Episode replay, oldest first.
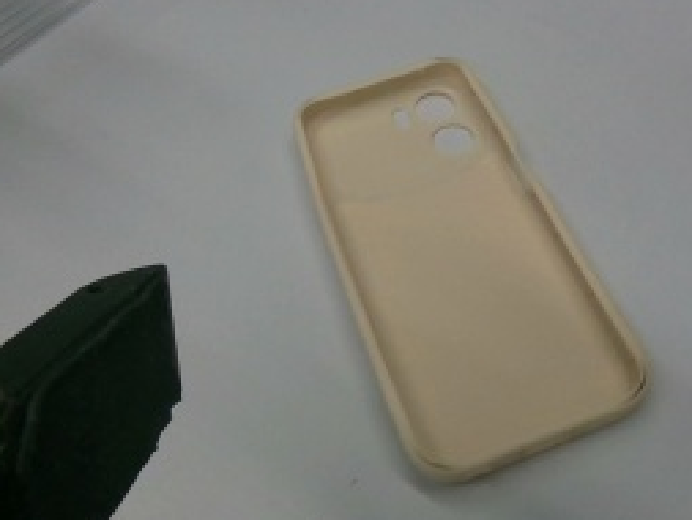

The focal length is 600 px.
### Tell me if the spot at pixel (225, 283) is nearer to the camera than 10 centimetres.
no

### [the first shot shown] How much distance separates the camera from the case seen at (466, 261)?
21.7 centimetres or so.

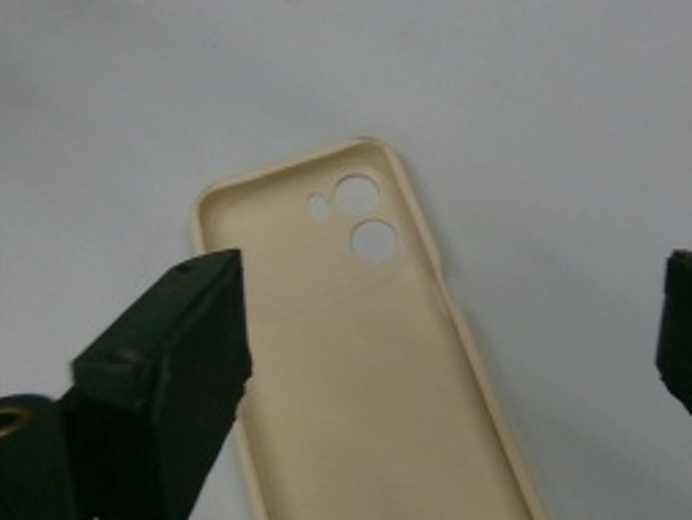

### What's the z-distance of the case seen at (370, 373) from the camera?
Close to 20.3 centimetres.

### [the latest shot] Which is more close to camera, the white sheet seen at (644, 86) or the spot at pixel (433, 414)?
The spot at pixel (433, 414) is closest.

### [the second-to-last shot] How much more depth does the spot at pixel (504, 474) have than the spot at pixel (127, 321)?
Something like 10.3 centimetres.

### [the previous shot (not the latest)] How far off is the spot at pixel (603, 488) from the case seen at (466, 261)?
Around 8.8 centimetres.

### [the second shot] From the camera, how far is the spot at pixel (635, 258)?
It's 20.6 centimetres away.

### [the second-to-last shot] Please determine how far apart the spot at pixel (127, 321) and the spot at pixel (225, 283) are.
Close to 15.8 centimetres.

